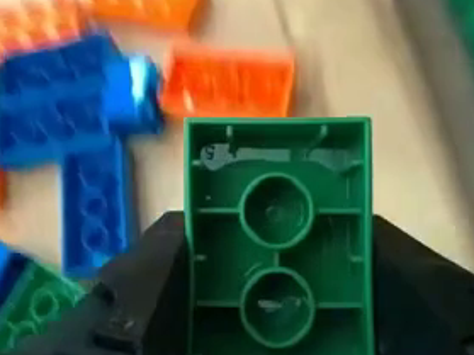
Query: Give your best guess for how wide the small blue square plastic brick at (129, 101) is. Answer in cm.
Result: 2.6 cm
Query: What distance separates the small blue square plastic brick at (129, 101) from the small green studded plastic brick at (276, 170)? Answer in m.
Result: 0.181 m
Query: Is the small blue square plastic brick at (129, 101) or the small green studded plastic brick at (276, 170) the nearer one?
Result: the small green studded plastic brick
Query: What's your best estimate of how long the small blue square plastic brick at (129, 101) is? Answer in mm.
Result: 38 mm
